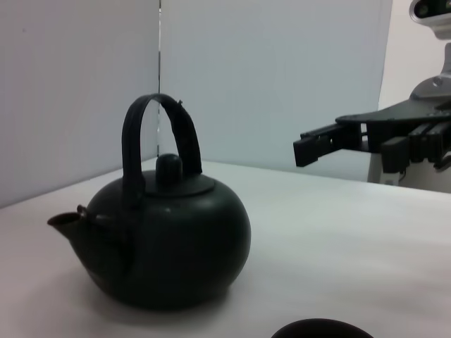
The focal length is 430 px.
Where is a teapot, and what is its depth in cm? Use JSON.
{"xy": [165, 240], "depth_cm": 28.7}
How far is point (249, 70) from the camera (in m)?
0.768
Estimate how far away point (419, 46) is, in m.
2.358
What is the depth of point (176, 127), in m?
0.367
